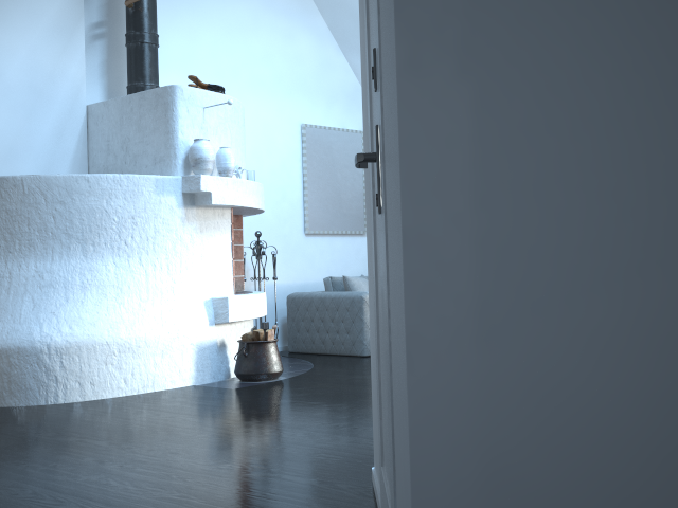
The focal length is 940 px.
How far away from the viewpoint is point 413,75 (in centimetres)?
156

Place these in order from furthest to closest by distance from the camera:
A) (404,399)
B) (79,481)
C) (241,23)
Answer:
1. (241,23)
2. (79,481)
3. (404,399)

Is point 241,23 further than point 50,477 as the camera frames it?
Yes

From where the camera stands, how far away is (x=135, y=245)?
6.99 meters

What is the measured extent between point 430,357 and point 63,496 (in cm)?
261

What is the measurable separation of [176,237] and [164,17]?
2.73 meters

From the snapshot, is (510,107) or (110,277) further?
(110,277)

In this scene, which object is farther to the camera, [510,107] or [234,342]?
[234,342]

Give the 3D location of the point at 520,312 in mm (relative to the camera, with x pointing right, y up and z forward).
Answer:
(276, -89, 1418)

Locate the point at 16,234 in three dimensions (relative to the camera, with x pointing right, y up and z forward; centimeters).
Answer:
(-230, 14, 681)

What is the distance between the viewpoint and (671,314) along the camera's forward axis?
4.11ft

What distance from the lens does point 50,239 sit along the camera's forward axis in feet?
22.3

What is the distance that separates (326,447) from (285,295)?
5.43 meters

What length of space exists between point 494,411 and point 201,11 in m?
8.34

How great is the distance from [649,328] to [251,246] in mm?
8407

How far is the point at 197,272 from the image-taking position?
732cm

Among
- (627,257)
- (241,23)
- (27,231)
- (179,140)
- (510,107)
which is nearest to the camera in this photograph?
(627,257)

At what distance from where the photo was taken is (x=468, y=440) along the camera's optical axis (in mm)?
1489

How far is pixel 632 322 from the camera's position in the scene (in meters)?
1.29

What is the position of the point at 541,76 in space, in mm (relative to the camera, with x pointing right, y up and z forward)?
(302, 265, 1386)

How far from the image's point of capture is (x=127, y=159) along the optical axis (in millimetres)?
7661

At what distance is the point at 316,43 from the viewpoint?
1033 centimetres

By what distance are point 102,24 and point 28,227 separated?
2.44 meters
